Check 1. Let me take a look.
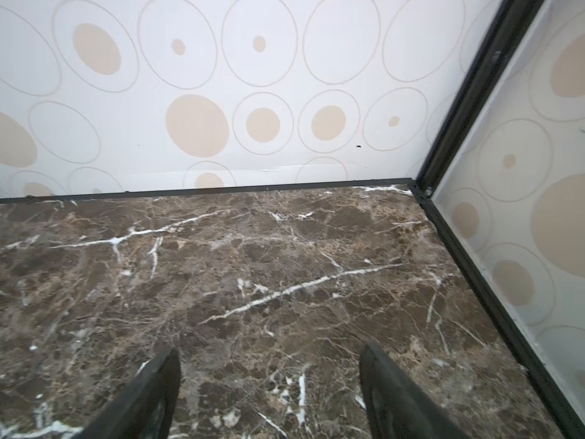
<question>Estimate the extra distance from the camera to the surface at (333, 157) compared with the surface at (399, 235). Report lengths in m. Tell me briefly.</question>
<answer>By about 0.080 m.</answer>
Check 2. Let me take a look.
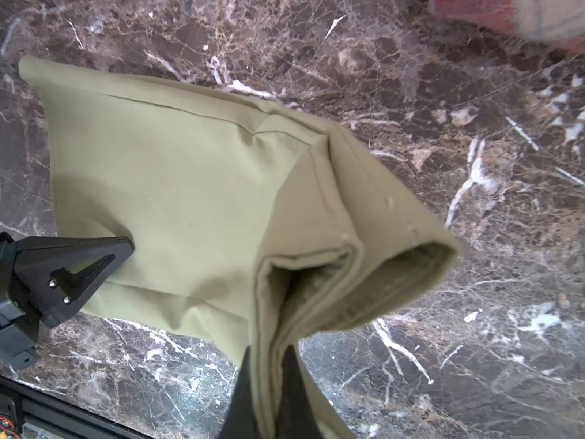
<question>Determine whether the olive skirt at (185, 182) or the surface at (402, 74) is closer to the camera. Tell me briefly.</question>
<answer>Should be the surface at (402, 74).</answer>
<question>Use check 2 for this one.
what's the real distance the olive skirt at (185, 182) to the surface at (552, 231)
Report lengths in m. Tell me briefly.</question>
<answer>Best guess: 0.285 m.</answer>
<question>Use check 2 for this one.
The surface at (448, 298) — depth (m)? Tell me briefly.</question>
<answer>0.214 m from the camera.</answer>
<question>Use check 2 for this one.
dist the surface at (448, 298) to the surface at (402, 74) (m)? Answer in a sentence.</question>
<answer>The distance is about 0.168 m.</answer>
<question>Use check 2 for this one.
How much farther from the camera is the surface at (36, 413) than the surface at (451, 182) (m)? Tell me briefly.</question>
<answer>About 0.126 m.</answer>
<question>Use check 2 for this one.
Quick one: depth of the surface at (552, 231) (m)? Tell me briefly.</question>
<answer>Approximately 0.194 m.</answer>
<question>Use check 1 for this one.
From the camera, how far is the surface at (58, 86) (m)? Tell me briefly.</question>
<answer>Looks like 0.333 m.</answer>
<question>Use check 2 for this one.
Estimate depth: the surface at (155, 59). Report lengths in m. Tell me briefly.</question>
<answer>Roughly 0.200 m.</answer>
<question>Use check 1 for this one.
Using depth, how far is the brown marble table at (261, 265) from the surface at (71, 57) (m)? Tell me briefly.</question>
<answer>Around 0.380 m.</answer>
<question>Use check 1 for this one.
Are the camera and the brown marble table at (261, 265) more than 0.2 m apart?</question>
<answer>yes</answer>
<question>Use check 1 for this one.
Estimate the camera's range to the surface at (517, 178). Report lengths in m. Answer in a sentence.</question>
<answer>Its depth is about 0.357 m.</answer>
